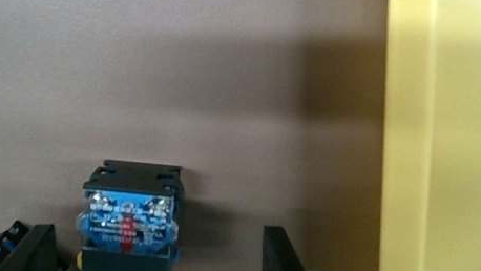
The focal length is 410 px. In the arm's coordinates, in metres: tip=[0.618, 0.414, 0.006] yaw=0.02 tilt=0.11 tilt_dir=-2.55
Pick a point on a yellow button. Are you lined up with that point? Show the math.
Yellow button: pixel (80, 261)
Going straight down, the gripper lands at: (162, 239)
Gap right in the picture ~ -0.028 m
Gap up in the picture ~ 0.001 m
Picture right, in the arm's axes = (cos(yaw), sin(yaw)) = (cos(0.02), sin(0.02)) = (1.000, 0.020)
Picture up, in the arm's axes = (-sin(yaw), cos(yaw)) = (-0.020, 1.000)
Move = gap right * picture right + gap up * picture up = -0.028 * (1.000, 0.020) + 0.001 * (-0.020, 1.000) = (-0.028, 0.000) m
Target = tip + move = (0.618, 0.414) + (-0.028, 0.000) = (0.590, 0.414) m
Distance to move = sqrt((-0.028)**2 + 0.000**2) = 0.028 m
Lined up (within 0.02 m)? 0.028 >= 0.02, so no
